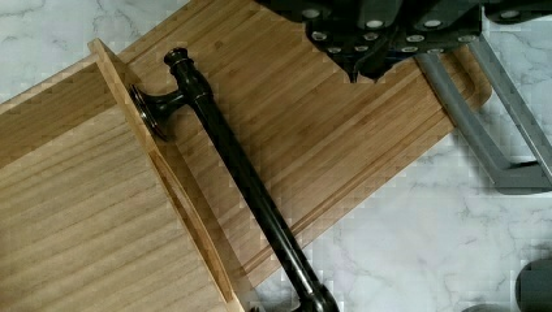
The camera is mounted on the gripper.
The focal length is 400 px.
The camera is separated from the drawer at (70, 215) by 42.7 cm.
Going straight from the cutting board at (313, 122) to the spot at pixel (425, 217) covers 15.5 cm.
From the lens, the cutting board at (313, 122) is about 43.2 cm away.
